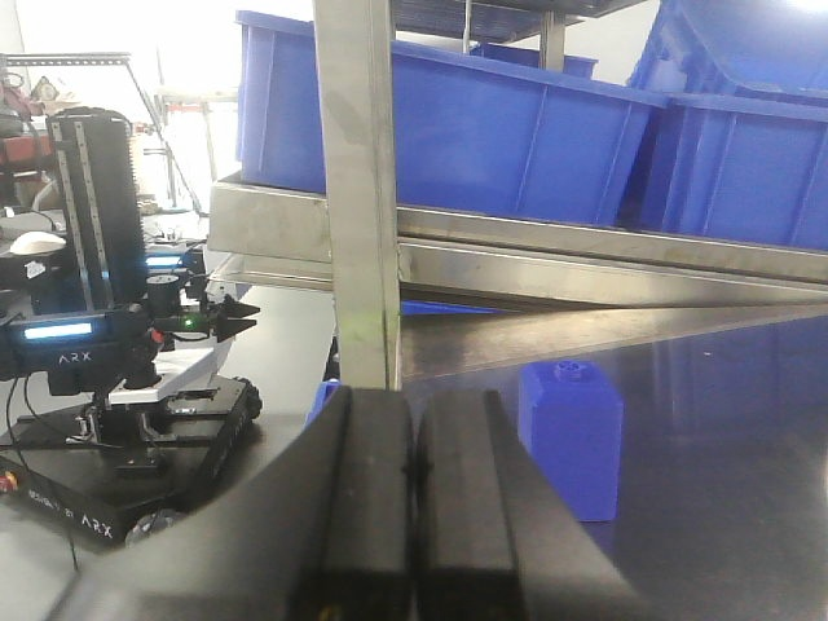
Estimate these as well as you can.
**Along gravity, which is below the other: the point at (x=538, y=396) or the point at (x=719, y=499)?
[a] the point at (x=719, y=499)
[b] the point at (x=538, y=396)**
a

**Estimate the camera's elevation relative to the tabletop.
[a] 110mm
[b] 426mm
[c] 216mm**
c

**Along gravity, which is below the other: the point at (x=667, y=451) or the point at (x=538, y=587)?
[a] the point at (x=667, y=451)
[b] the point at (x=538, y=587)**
a

